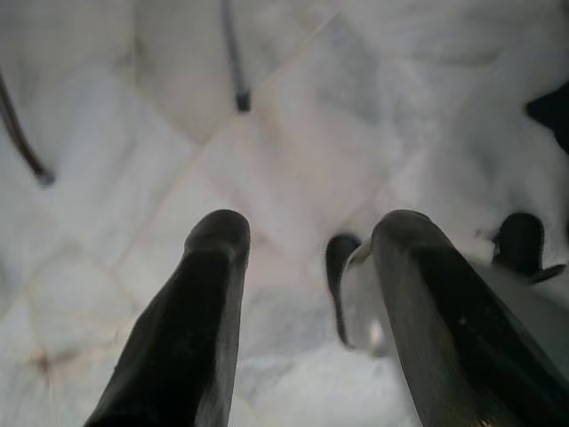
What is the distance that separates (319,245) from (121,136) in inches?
16.06

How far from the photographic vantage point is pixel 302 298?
2.065 ft

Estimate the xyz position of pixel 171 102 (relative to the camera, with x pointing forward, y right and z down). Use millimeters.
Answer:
(637, -201, -203)

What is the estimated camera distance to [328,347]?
0.628 m

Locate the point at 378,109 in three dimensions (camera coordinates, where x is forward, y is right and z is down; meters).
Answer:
(0.612, 0.161, -0.183)

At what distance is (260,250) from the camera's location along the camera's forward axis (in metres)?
0.634

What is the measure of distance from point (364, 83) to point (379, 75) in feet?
0.094

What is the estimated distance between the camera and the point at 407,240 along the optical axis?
0.273 ft

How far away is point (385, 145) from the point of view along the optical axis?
2.014 ft

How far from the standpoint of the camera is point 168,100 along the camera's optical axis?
63.7 cm

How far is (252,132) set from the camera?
0.628 m

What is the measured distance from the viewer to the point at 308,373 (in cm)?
63.2

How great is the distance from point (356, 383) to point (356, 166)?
37.8cm

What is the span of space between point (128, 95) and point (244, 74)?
217 millimetres

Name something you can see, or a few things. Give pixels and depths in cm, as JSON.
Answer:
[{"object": "floor", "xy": [293, 124], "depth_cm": 62.3}]
